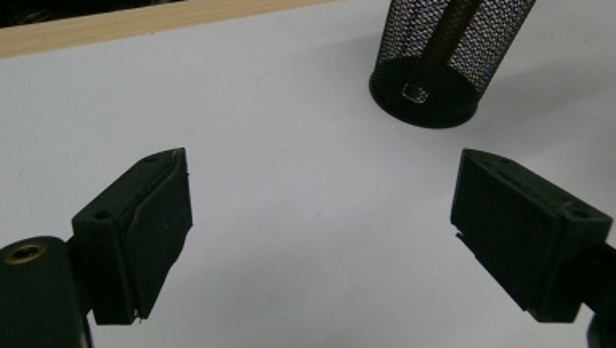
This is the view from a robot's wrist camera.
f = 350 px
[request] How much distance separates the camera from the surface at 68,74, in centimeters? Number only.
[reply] 26.0
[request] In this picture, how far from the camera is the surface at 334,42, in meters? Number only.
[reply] 0.315
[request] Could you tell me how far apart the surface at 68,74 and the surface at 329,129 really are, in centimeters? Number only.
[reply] 20.5
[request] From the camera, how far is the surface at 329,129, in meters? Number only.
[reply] 0.243
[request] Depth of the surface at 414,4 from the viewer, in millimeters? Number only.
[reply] 201
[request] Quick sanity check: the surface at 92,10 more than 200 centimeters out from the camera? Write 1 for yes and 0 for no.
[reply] 0
